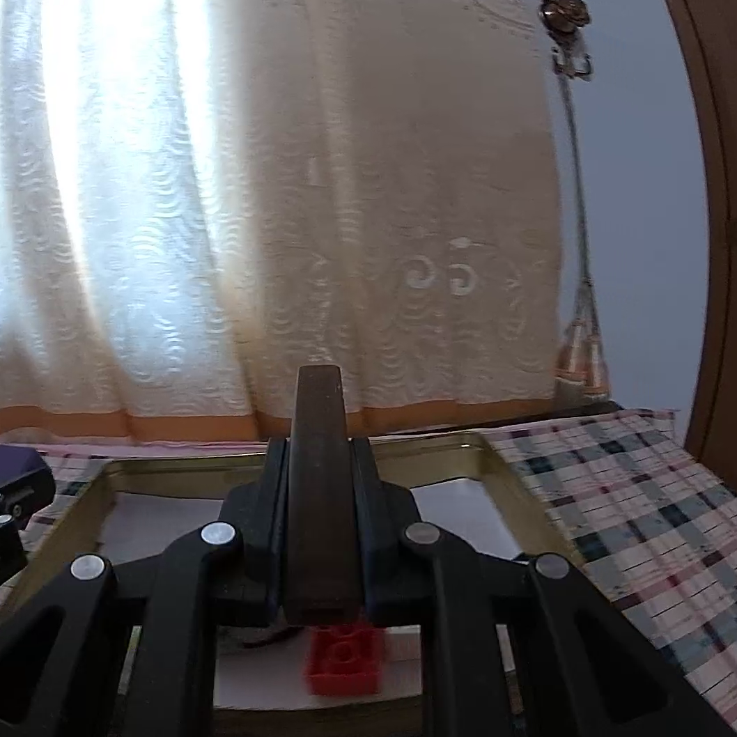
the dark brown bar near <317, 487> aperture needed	15 millimeters.
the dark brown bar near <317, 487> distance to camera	94 millimeters.
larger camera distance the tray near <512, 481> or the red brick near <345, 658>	The tray.
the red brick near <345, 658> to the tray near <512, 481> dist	152 millimeters.
